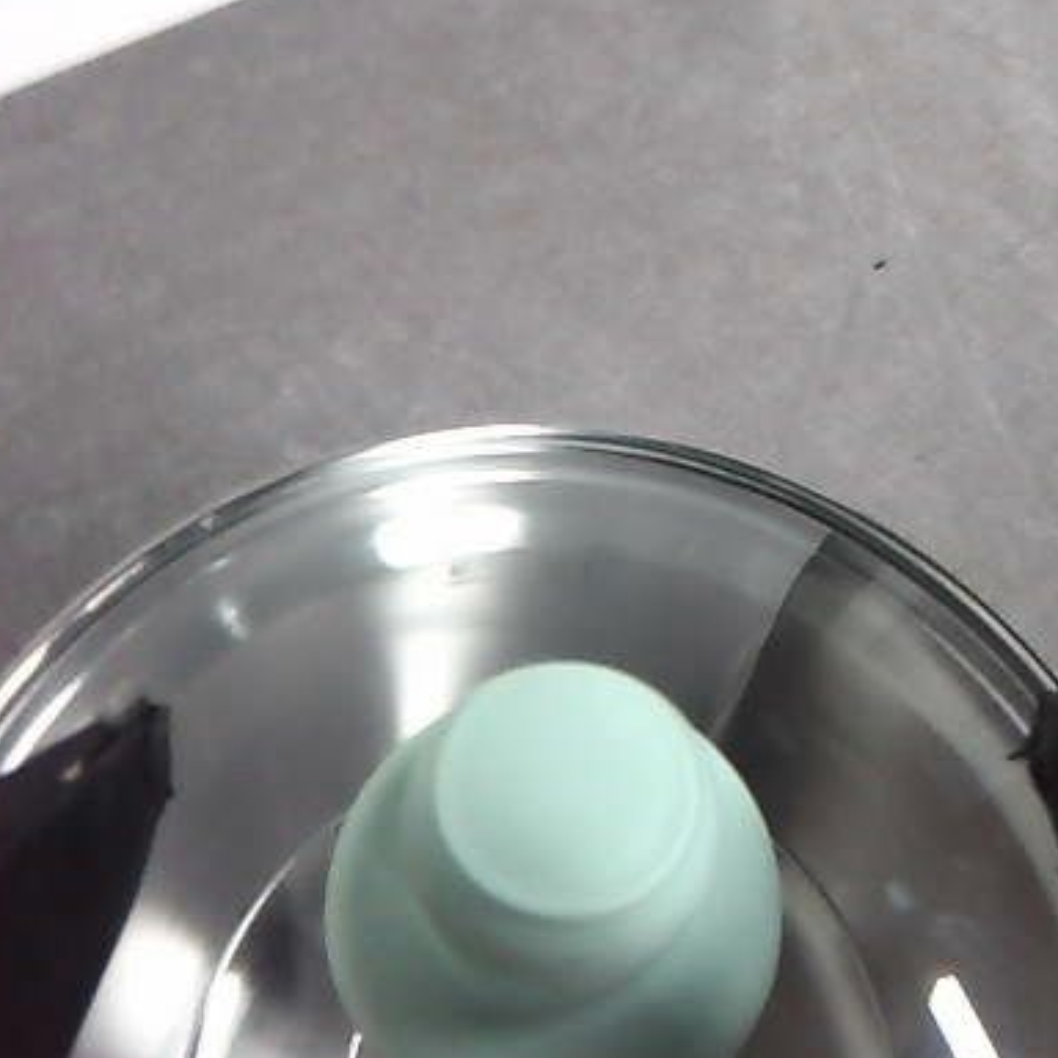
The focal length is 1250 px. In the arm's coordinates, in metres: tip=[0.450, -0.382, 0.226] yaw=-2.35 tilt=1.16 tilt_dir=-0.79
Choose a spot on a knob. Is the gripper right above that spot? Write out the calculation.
Knob: at (557, 885)
Spot straight below the gripper: (614, 746)
Gap right in the image ≈ -0.006 m
Gap up in the image ≈ -0.013 m
Image right, in the arm's axes = (cos(yaw), sin(yaw)) = (cos(-2.35), sin(-2.35)) = (-0.703, -0.711)
Image up, in the arm's axes = (-sin(yaw), cos(yaw)) = (0.711, -0.703)
Move = gap right × image right + gap up × image up = -0.006 × (-0.703, -0.711) + (-0.013) × (0.711, -0.703) = (-0.005, 0.013) m
Goal = tip + move = (0.450, -0.382) + (-0.005, 0.013) = (0.445, -0.369) m
Length of the move = √((-0.005)² + 0.013²) = 0.014 m
Lined up (within 0.02 m)? 0.014 < 0.02, so yes
